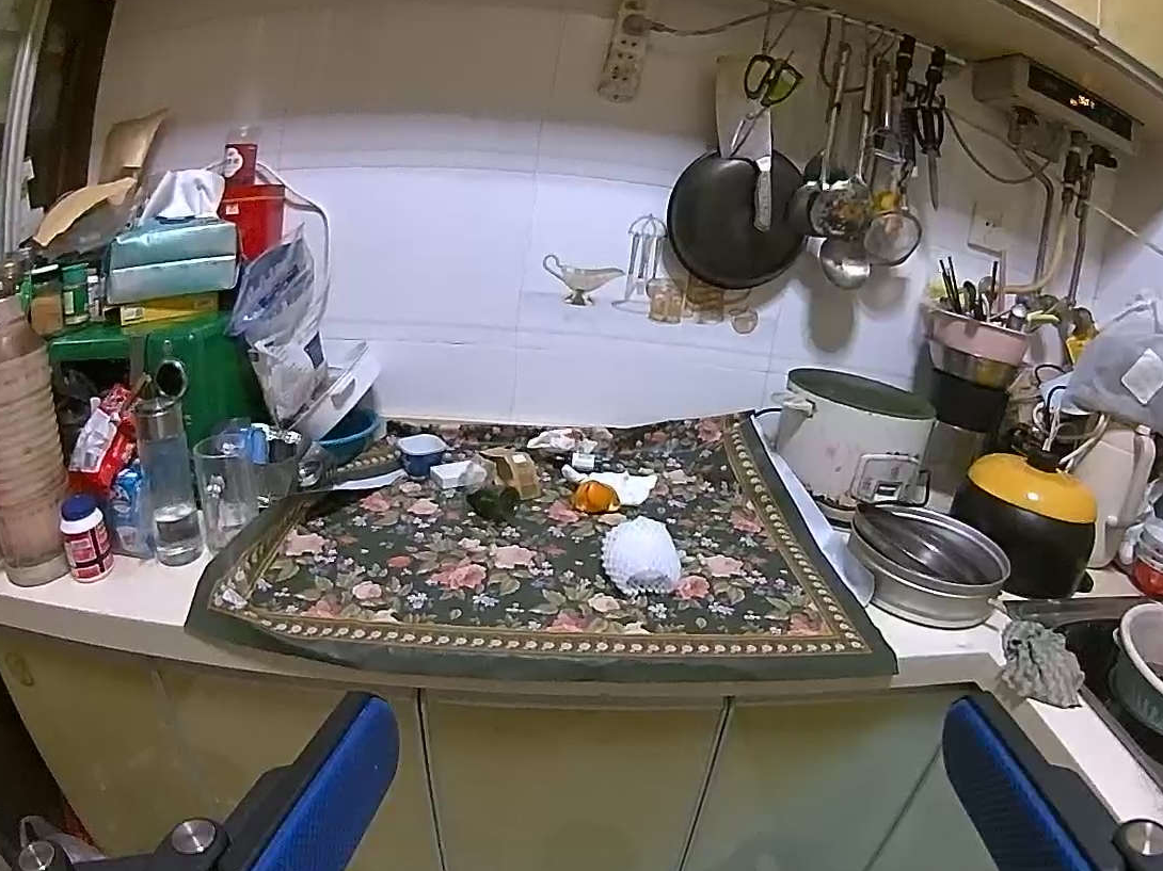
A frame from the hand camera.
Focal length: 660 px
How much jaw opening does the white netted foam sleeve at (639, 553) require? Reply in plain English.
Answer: Measured across, the white netted foam sleeve at (639, 553) comes to 0.092 m.
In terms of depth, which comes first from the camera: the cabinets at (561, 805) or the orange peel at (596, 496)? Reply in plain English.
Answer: Of the cabinets at (561, 805) and the orange peel at (596, 496), the one in front from the camera's view is the cabinets.
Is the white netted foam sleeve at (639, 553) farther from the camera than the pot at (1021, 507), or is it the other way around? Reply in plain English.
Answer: Of the white netted foam sleeve at (639, 553) and the pot at (1021, 507), the camera is farther from the pot.
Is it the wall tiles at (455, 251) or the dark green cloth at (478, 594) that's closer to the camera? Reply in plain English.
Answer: Between the wall tiles at (455, 251) and the dark green cloth at (478, 594), the one closer to the camera is the dark green cloth.
